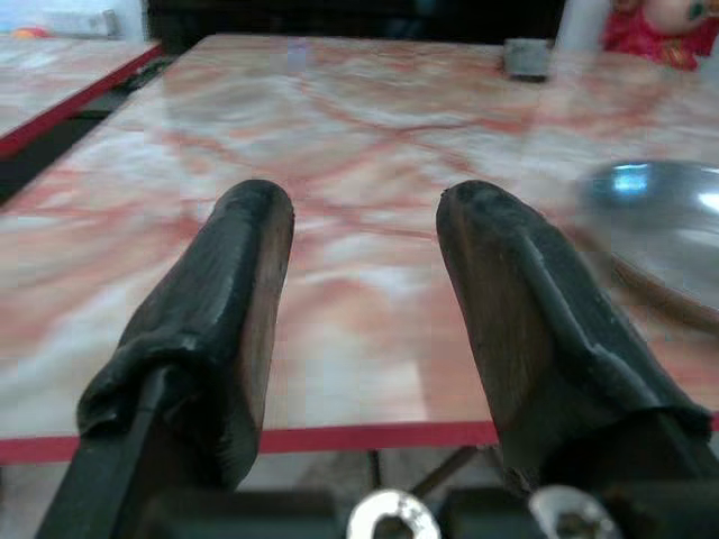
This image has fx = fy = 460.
<question>What's the camera depth reading for point (390, 92)? Tell me briefly.</question>
<answer>0.560 m.</answer>
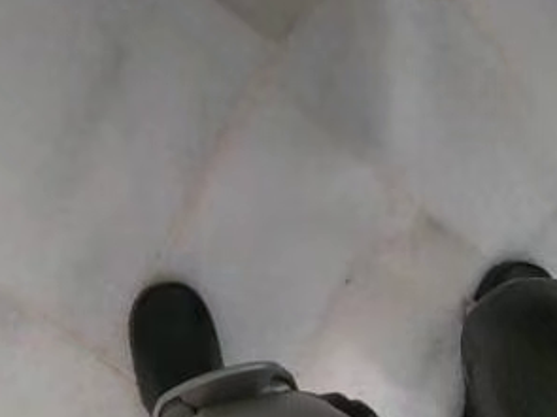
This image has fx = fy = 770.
<question>What's the camera depth reading for point (488, 6)? Tell me briefly.</question>
<answer>0.658 m.</answer>
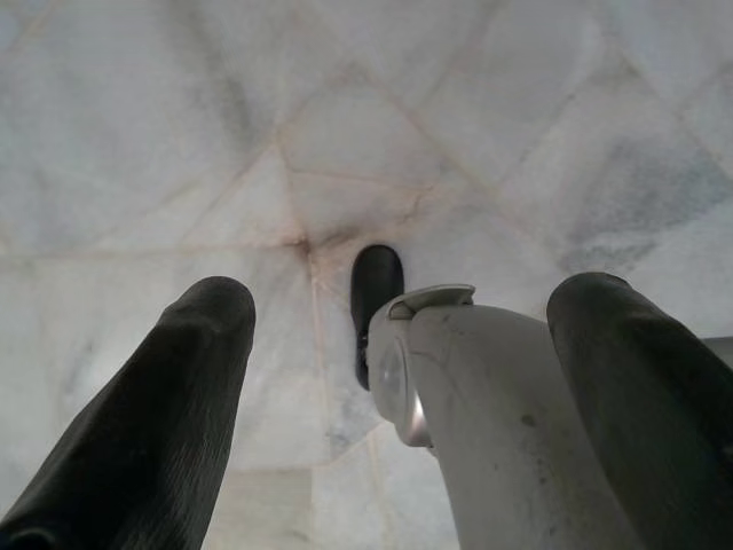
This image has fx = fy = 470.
<question>What's the camera depth reading for point (573, 38)? Tell me briefly.</question>
<answer>0.581 m.</answer>
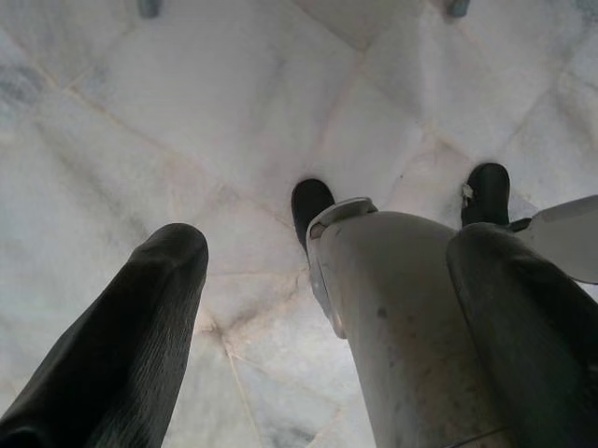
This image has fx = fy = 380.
<question>What's the camera depth reading for point (109, 146)? Tell me briefly.</question>
<answer>0.573 m.</answer>
